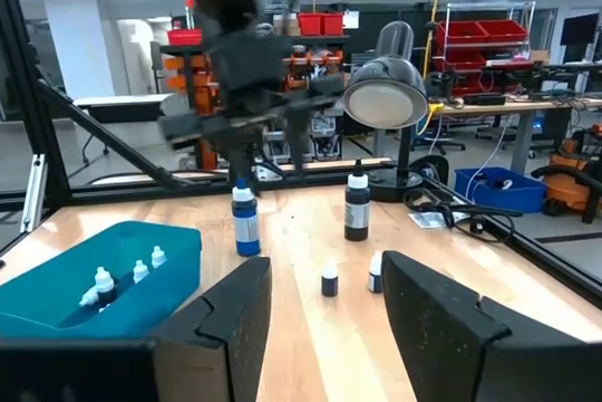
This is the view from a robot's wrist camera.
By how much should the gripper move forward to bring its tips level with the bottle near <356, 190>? roughly 38.9 cm
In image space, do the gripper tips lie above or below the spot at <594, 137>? below
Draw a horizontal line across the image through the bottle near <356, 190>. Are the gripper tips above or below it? below
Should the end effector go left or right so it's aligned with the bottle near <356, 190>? right
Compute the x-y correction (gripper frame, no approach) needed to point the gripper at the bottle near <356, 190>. right by 7.8 cm / down by 10.7 cm
